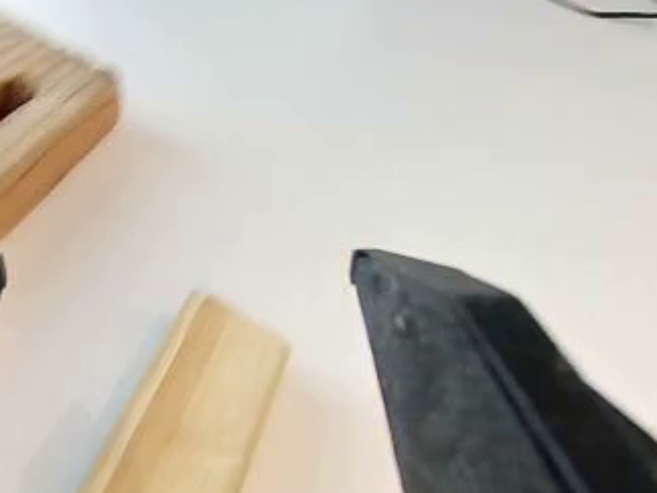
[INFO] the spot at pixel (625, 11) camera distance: 49.3 cm.
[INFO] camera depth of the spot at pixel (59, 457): 15.0 cm.
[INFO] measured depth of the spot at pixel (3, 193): 16.3 cm.
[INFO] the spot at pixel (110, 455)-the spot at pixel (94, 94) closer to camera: The spot at pixel (110, 455).
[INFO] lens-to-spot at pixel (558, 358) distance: 7.1 cm.
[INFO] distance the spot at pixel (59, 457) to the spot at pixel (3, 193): 7.5 cm.
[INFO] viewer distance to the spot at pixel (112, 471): 13.4 cm.
